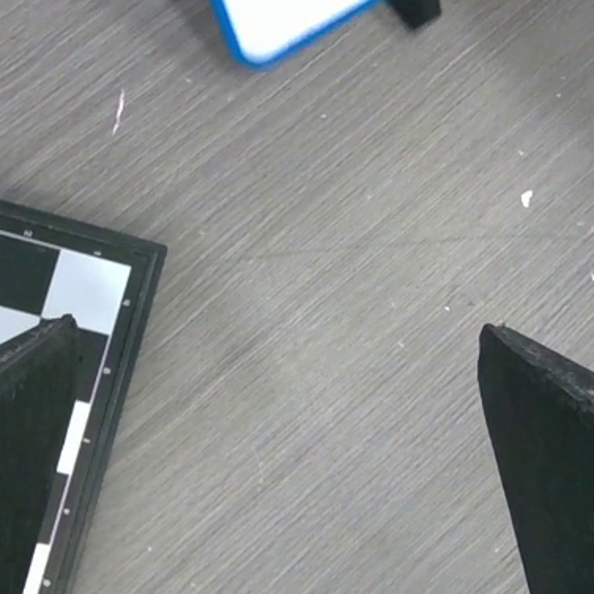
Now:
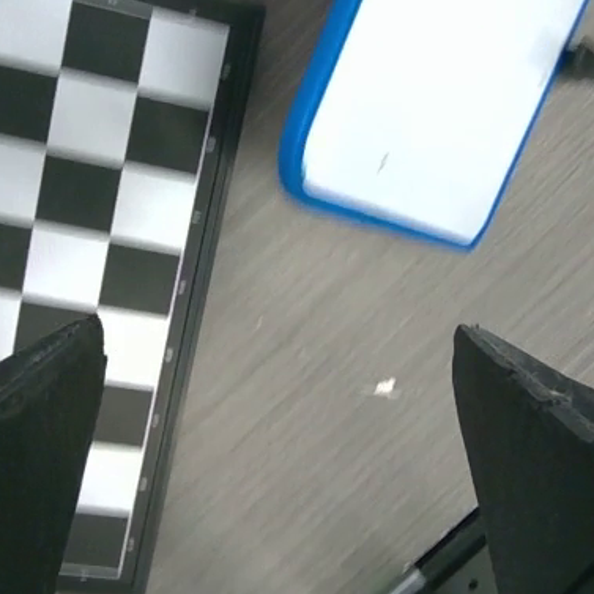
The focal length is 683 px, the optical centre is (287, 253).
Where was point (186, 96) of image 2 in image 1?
[87, 323]
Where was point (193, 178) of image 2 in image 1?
[88, 397]
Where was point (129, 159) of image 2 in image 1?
hidden
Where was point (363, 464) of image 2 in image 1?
out of view
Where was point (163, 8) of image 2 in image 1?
[70, 250]
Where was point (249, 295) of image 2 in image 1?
[139, 519]
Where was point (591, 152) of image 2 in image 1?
hidden
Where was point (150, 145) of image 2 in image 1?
hidden
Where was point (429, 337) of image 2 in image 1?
[326, 573]
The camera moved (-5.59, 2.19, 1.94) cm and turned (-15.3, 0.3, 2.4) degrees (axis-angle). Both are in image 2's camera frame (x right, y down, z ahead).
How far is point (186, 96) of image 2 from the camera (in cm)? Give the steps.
Match in image 1: (87, 323)
Lens distortion: small
Corrected for the turn = (87, 323) rotated by (15.3, -0.3, -2.4) degrees = (81, 148)
Disparity in x = 81 - 186 = -105 px
Pixels from centre = 81 - 287 = -206 px
Depth = (focal length * move right - pixels from centre * move ahead) / disparity = (683 * (-5.59) - (-206) * 1.94) / (-105) = (-3817.97 - (-399.64)) / (-105) = -3418.33 / (-105) = 32.6 cm
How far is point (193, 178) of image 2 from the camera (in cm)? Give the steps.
Match in image 1: (88, 397)
Lens distortion: small
Corrected for the turn = (88, 397) rotated by (15.3, -0.3, -2.4) degrees = (91, 221)
Disparity in x = 91 - 193 = -102 px
Pixels from centre = 91 - 287 = -196 px
Depth = (focal length * move right - pixels from centre * move ahead) / disparity = (683 * (-5.59) - (-196) * 1.94) / (-102) = (-3817.97 - (-380.24)) / (-102) = -3437.73 / (-102) = 33.7 cm
